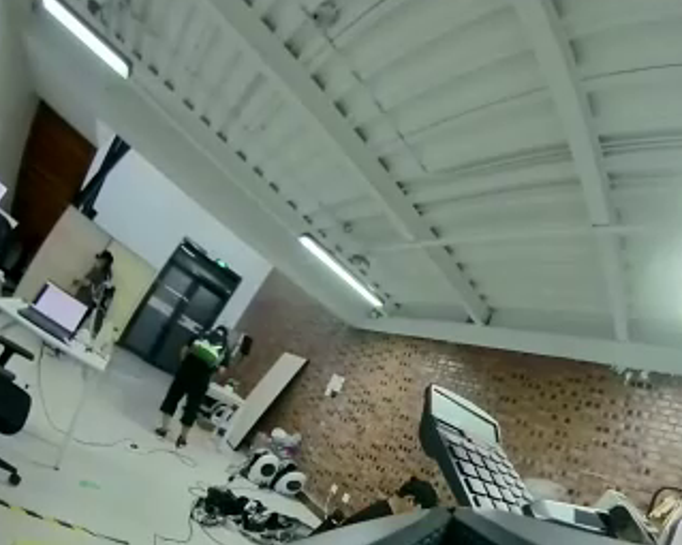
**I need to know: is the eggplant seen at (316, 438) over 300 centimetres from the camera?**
Not in this picture

**Find the brick wall and give the pixel.**
(655, 419)

